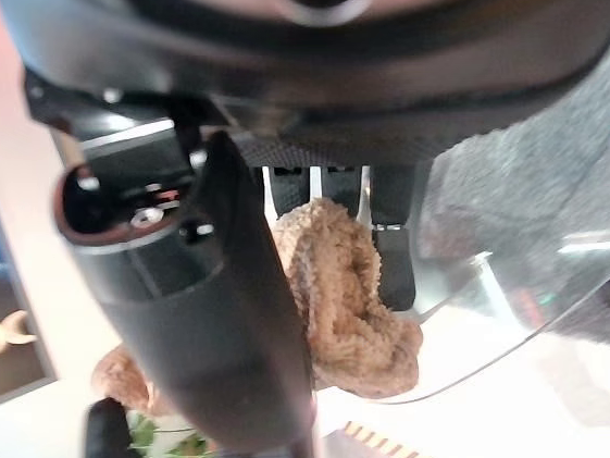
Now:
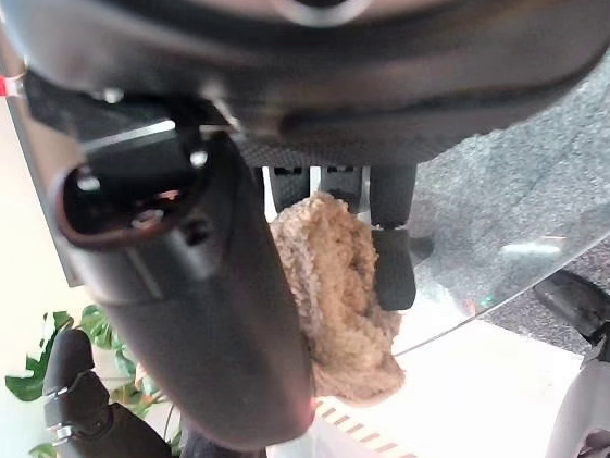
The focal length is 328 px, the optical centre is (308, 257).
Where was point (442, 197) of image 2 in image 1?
[481, 211]
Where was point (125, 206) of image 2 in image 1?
on the gripper
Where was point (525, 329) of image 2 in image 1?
[598, 336]
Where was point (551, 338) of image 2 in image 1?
out of view
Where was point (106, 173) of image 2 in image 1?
on the gripper
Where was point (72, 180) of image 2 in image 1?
on the gripper
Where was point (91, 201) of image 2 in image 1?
on the gripper
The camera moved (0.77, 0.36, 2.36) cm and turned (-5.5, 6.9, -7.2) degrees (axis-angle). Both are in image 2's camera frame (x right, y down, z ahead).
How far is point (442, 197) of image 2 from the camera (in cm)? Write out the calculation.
Match in image 1: (481, 211)
Lens distortion: small
With the camera's turn undone = (481, 211) rotated by (5.5, -6.9, 7.2) degrees = (442, 201)
Parallax in y = 201 - 197 = 4 px, too small to triangulate
Depth by eye ≈ 66.2 cm
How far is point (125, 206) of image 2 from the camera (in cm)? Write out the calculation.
Match in image 1: it moves with the camera, so can't triangulate
Depth by eye ≈ 6.0 cm
